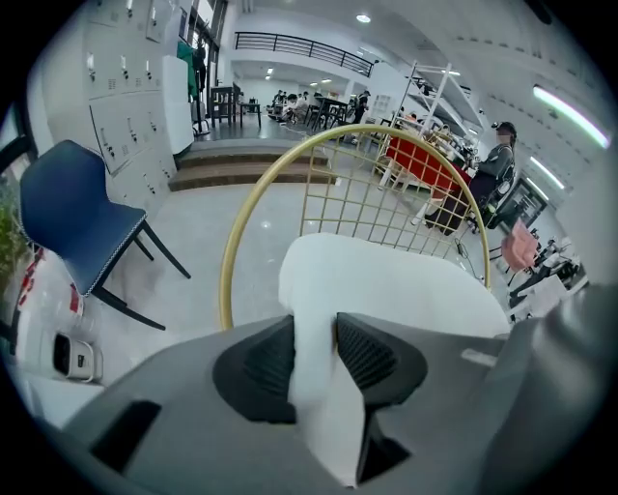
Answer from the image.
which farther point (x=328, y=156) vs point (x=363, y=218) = point (x=328, y=156)
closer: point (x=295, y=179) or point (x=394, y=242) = point (x=394, y=242)
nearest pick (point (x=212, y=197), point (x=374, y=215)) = point (x=212, y=197)
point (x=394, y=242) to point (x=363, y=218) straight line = 1.1 feet
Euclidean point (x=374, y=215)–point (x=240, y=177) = 4.4 feet
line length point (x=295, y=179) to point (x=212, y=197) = 2.7 feet
